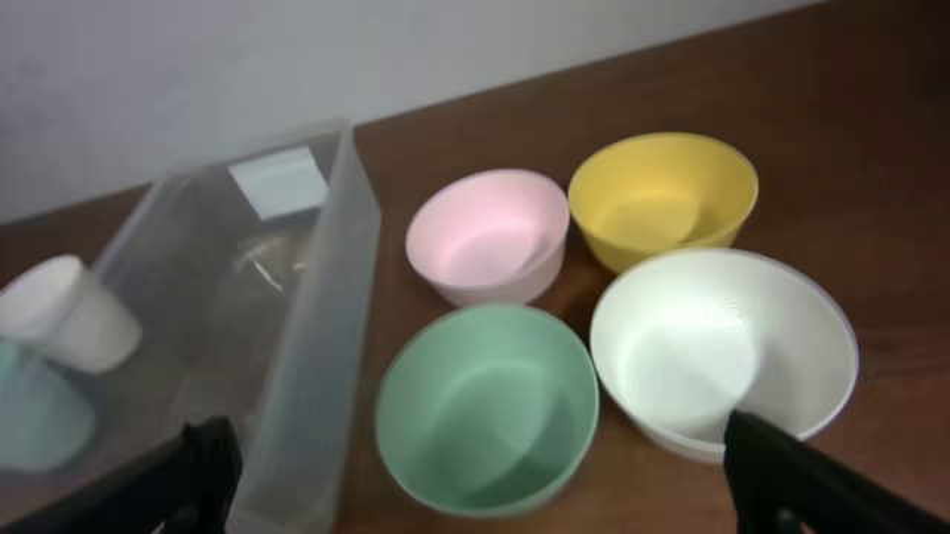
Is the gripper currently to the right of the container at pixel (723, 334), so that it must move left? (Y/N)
N
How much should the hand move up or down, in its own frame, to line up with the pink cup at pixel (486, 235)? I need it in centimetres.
7.3 down
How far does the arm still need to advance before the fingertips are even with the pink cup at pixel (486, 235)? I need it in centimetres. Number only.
30.6
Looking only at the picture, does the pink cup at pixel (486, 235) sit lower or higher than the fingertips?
higher
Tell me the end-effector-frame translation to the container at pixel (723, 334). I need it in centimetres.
15.0 to the right, then 8.6 down, then 17.3 forward
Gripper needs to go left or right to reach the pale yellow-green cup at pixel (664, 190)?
right
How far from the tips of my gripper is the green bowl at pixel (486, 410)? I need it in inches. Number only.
8.3
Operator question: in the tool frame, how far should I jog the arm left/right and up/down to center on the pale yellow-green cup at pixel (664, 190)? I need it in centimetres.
15.0 to the right, then 3.2 down
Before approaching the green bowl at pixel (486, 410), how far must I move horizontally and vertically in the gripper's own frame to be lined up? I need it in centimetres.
0.9 to the right, then 13.5 down
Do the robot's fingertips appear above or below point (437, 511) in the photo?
above
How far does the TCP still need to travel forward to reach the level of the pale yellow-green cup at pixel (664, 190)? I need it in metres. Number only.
0.297
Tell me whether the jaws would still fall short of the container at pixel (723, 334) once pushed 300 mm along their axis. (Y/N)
N
